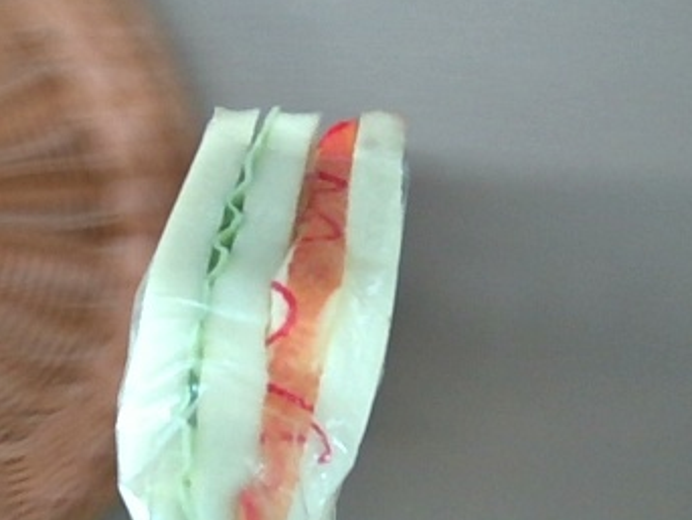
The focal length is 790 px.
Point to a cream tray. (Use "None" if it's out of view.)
None
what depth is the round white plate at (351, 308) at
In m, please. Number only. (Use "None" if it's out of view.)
None
Tell me how much more distant the spot at (466, 195) is than the spot at (150, 51). In m, please. Number only.
0.064
Let me check the distance from the sandwich at (272, 361) to the spot at (310, 132). In m, please. Number only. (Use "None" if it's out of view.)
0.056
distance from camera to the spot at (25, 312)? In m, please. Number only.
0.297
